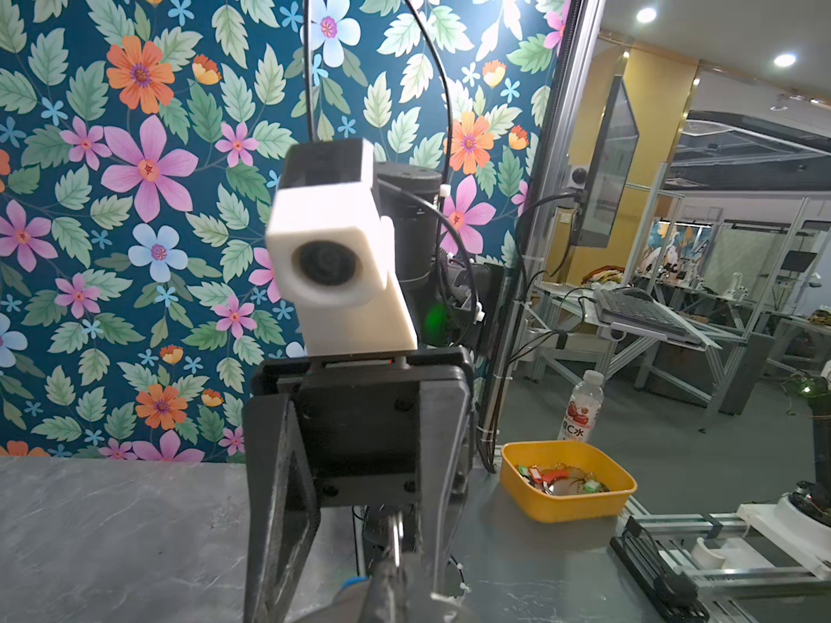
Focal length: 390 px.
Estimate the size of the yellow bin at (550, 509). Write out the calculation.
Physical span ≈ 25.7 cm
Edges: (502, 483), (633, 478)
Apparent span = sqrt((633 - 502)^2 + (483 - 478)^2) = 131 px
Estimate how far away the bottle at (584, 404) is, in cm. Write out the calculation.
Physical span ≈ 15.5 cm
Edges: (572, 439), (596, 371)
Apparent span = sqrt((596 - 572)^2 + (439 - 371)^2) = 72 px
Depth = focal length * physical span / apparent span = 390 * 15.5 / 72 = 84.0 cm
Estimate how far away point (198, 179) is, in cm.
62.5
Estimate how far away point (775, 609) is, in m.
0.621
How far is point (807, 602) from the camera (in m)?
0.646
